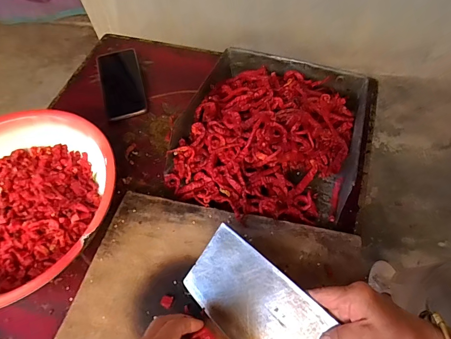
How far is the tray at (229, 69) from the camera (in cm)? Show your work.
Edges: (193, 97), (357, 176)
Actual size ≈ 30.0 cm
Size in the image = √((357 − 193)² + (176 − 97)²) = 182 px
Focal length ≈ 330 px
Distance = focal length × actual size ÷ size in the image = 330 × 30.0 ÷ 182 = 54.4 cm
